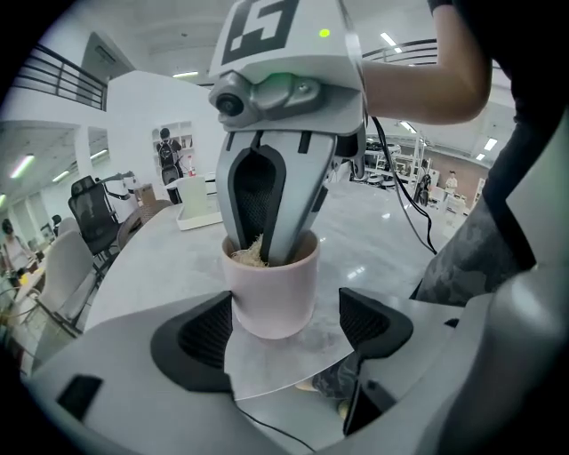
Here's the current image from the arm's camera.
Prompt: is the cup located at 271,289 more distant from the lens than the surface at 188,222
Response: No

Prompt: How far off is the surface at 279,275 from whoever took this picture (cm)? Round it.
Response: Approx. 8cm

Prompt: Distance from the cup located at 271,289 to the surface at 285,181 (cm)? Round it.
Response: Approx. 8cm

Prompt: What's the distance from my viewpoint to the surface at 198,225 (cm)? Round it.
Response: Approx. 31cm

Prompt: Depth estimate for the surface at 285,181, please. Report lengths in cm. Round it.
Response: Approx. 9cm

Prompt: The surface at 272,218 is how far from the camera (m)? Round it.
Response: Approx. 0.10m

